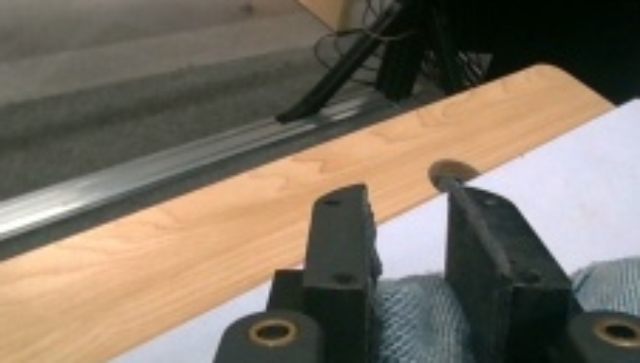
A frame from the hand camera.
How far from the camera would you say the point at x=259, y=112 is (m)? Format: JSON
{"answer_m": 1.62}
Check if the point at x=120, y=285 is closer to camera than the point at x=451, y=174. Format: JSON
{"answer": true}
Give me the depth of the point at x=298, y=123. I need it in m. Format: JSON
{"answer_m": 1.59}
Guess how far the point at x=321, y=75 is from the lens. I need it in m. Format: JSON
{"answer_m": 1.80}
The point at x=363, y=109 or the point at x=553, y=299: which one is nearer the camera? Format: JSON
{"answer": "point at x=553, y=299"}
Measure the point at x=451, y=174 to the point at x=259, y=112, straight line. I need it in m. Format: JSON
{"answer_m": 1.17}
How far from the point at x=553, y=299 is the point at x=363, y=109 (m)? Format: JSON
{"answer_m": 1.63}
